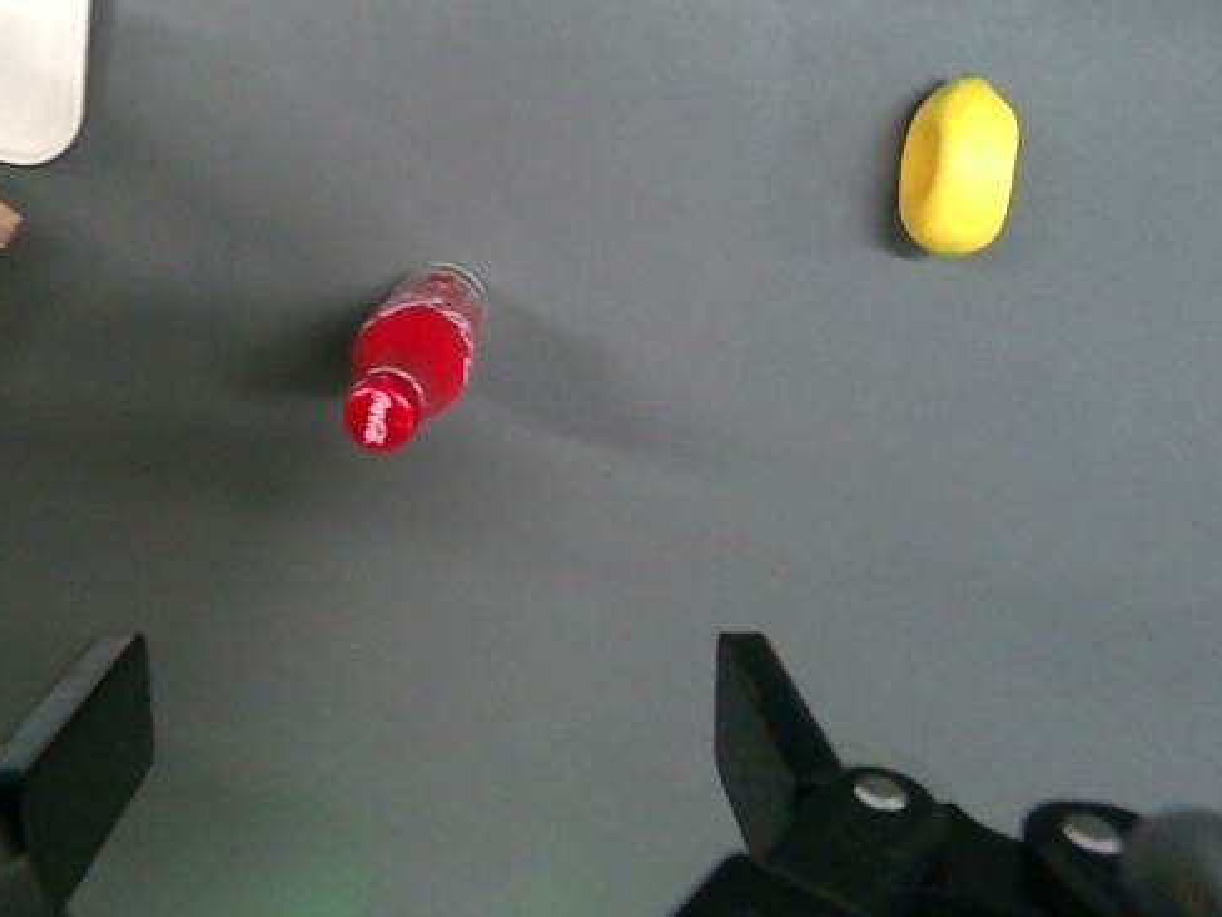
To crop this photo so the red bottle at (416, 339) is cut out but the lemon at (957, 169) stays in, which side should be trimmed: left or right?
Left
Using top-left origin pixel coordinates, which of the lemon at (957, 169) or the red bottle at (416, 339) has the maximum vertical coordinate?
The red bottle
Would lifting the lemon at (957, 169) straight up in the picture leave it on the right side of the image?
Yes
